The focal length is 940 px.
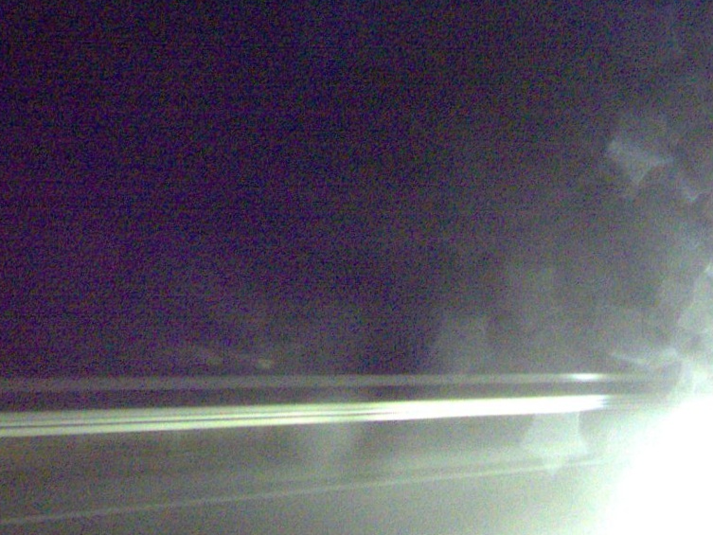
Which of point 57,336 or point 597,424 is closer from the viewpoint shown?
point 597,424

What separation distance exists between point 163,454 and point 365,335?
25841 mm

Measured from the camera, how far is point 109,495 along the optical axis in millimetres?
9787

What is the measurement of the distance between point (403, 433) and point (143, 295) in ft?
55.7

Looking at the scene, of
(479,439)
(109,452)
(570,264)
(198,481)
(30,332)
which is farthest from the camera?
(570,264)

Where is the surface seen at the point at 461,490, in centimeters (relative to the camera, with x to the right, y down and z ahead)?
(115, 235, 1005)

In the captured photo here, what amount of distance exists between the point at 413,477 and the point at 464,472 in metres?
0.70

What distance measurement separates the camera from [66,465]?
495 inches

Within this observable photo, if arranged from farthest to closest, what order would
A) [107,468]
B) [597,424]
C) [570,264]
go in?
[570,264] > [597,424] > [107,468]

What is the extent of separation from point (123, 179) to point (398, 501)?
832 inches

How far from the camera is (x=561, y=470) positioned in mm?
11754

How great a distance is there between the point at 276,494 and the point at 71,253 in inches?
1144

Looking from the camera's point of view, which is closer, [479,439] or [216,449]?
[216,449]

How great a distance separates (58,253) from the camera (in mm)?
36953

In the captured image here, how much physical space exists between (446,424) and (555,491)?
8284 millimetres

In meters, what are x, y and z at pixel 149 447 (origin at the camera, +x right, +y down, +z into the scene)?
(-2.87, 2.43, 13.33)

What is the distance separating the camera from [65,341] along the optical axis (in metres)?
30.8

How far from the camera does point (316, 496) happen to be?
9.84 m

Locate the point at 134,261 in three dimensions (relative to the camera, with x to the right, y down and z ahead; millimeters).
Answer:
(-6673, -128, 29558)

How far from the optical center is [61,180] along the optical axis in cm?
2771

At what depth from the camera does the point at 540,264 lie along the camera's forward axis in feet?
129

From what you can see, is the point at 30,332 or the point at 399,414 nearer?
the point at 399,414

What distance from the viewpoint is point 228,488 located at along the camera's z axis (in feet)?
33.7
